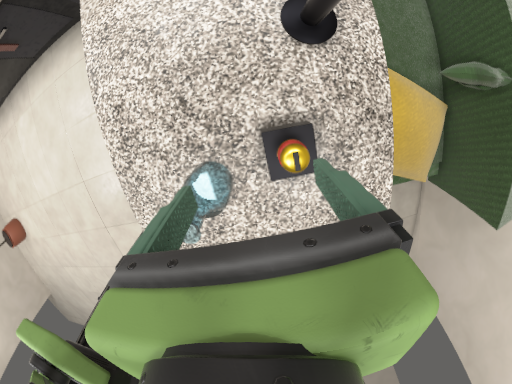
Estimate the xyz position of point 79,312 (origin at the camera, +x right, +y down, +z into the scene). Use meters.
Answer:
(-3.444, 2.351, 2.580)

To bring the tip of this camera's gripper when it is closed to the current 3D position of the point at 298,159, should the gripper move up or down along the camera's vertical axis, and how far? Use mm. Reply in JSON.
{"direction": "up", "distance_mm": 47}

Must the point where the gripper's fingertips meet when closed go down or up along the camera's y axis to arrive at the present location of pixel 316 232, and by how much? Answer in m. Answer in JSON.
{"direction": "down", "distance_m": 0.021}

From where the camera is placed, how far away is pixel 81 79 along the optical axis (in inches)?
42.97

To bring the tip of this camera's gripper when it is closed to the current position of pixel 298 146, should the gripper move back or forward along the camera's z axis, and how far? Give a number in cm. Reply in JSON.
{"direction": "forward", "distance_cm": 15.6}

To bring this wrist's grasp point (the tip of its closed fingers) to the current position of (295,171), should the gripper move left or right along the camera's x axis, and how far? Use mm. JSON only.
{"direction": "right", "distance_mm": 71}

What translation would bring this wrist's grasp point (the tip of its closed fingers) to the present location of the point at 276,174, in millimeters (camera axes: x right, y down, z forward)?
(43, -28, 226)

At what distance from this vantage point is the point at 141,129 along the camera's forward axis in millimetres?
414

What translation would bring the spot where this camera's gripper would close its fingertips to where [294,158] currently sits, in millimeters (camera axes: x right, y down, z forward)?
(66, -49, 156)

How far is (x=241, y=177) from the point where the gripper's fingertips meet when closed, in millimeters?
284

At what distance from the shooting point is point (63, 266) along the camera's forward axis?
199.6cm

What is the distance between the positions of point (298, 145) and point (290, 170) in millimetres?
45

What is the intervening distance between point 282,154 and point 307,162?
4.5 centimetres

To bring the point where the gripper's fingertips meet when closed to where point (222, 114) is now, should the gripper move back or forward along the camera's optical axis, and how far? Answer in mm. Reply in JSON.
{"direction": "forward", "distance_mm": 222}

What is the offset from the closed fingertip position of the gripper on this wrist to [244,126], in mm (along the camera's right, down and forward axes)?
(-21, -128, 234)

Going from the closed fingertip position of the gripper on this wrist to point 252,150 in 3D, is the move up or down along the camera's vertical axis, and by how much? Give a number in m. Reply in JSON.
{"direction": "up", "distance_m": 0.081}

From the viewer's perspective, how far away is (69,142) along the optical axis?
130.2cm

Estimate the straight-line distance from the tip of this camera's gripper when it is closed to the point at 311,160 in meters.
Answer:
0.25

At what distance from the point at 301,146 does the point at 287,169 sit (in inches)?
1.83

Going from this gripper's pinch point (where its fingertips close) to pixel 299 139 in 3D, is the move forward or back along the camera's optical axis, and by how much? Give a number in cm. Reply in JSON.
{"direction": "forward", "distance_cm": 19.6}
